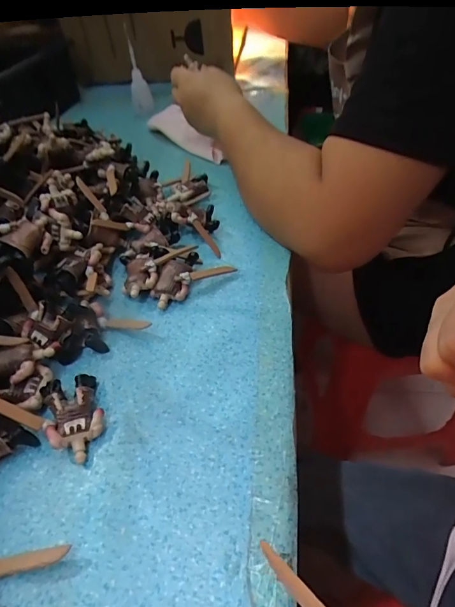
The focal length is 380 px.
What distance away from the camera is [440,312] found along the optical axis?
18.8cm

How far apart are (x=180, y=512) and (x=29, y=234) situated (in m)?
0.240

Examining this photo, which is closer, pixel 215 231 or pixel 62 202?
pixel 62 202

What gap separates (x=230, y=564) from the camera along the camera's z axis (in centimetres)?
20.6

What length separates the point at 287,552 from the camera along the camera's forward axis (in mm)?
208

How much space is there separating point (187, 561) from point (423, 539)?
33.5cm

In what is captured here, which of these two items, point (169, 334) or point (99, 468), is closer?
point (99, 468)

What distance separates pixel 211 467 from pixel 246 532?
42 mm

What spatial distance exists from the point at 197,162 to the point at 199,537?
442mm

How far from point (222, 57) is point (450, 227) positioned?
47.4 cm

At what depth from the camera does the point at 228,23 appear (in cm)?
61.3

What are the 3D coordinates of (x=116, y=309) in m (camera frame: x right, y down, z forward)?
(-0.099, 0.005, 0.341)

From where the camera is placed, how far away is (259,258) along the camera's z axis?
0.374 meters

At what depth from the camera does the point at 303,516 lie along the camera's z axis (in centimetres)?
47.6

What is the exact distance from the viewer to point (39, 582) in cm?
20.8

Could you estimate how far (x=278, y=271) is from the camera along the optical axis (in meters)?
0.360

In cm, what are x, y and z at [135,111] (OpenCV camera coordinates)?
(-14.8, -30.7, 61.2)

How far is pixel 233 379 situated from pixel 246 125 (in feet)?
0.908

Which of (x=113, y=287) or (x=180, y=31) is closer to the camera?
(x=113, y=287)

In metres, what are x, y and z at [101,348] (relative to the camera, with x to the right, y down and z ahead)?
(-0.102, 0.036, 0.308)

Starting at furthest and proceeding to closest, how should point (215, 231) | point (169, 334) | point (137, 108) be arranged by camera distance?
point (137, 108)
point (215, 231)
point (169, 334)

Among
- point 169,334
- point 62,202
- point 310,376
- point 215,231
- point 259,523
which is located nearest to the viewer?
point 259,523

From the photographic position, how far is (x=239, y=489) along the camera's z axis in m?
0.232
